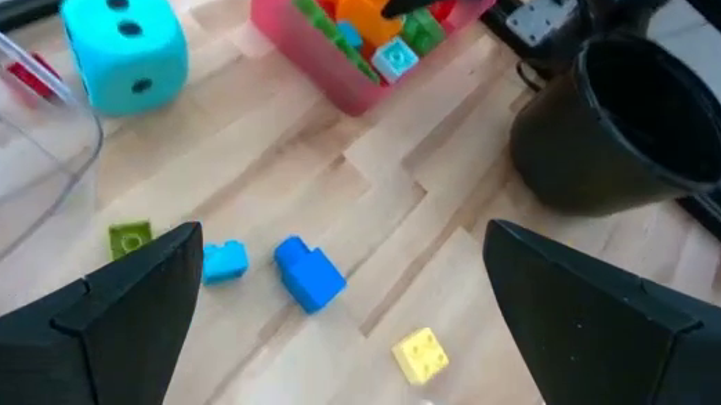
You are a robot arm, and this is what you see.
Moving leftward in the image from the small green block at (129, 234), is the gripper heading away from or toward the yellow block at (420, 355)? Answer: away from
If the arm must stay on the far side of the small green block at (129, 234) from the yellow block at (420, 355), which side of the small green block at (129, 234) should it be on, left or right? Answer: left
